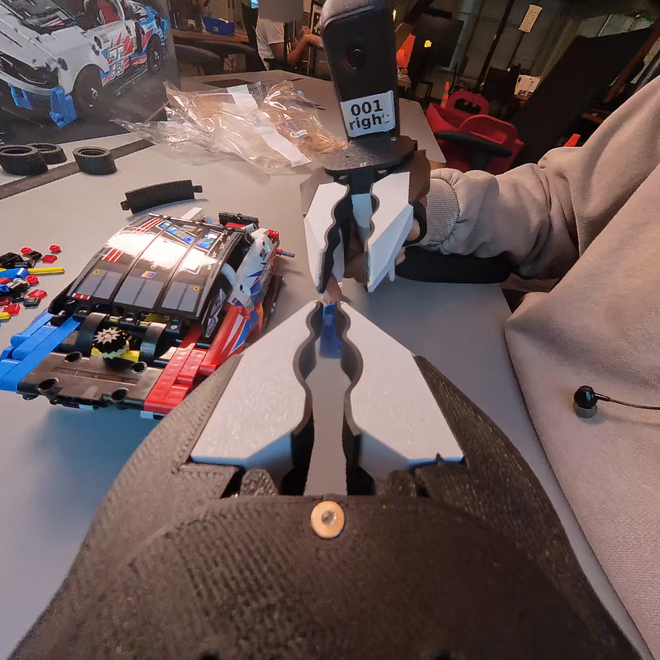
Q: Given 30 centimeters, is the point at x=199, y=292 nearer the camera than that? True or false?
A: true
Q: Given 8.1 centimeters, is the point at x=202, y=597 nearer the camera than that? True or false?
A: true
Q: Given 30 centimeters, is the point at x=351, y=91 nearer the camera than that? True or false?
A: true
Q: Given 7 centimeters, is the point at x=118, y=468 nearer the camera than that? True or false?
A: false
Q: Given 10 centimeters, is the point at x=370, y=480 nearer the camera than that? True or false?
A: false
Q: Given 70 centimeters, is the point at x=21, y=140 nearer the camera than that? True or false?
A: true
